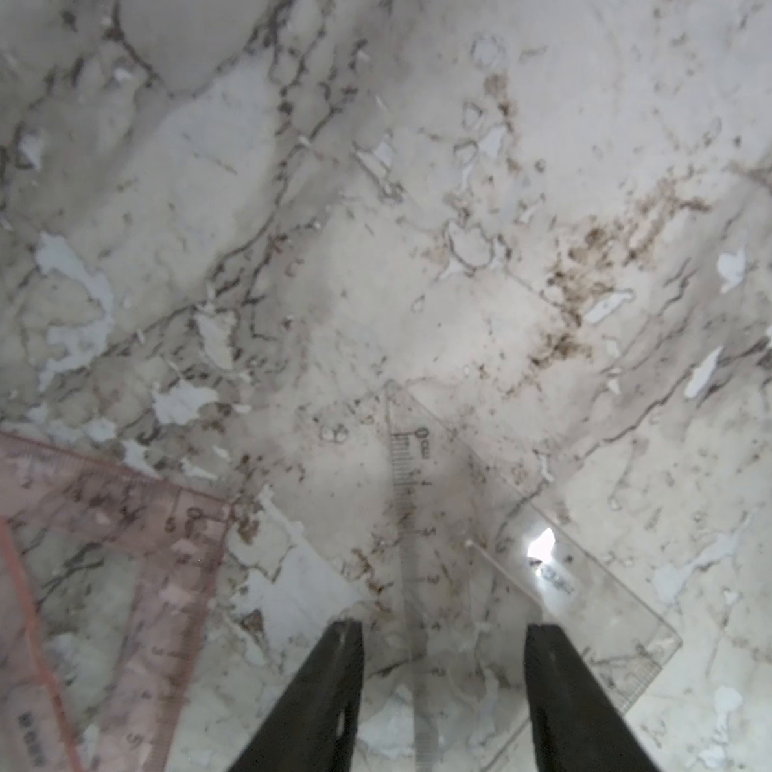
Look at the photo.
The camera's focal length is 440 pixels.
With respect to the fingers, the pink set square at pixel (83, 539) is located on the left.
